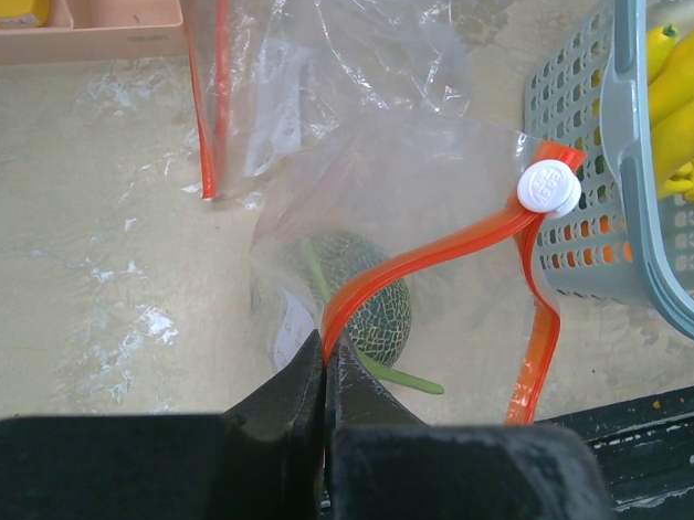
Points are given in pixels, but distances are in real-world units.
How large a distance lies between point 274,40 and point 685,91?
331 millimetres

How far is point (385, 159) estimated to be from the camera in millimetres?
413

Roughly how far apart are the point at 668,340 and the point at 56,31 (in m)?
0.636

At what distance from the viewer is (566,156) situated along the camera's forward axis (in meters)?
0.114

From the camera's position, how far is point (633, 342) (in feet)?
1.436

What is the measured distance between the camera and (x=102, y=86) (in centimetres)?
37.8

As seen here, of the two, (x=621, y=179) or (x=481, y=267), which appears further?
(x=481, y=267)

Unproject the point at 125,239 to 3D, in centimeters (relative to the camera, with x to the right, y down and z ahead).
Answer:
(-19.1, -1.8, 37.1)

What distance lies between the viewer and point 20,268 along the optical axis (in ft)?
1.169

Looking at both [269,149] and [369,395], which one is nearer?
[369,395]

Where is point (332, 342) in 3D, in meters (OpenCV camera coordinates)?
(-0.004, 0.024, 0.124)

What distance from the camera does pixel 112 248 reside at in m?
0.368

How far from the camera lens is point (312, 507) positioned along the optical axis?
2.50 inches

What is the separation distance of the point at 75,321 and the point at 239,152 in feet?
0.656

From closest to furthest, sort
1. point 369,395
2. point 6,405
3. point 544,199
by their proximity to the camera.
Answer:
point 369,395
point 544,199
point 6,405

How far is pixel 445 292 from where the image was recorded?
0.411 meters

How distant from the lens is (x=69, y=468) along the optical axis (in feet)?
0.100

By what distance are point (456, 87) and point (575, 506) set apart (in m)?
0.450

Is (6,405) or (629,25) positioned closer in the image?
(629,25)

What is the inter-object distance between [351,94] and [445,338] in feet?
0.820

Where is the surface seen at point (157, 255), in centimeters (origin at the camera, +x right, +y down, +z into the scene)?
(-16.4, -0.4, 37.3)

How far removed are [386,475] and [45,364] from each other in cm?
41.5

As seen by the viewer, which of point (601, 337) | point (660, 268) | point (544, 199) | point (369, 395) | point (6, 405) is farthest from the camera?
point (601, 337)
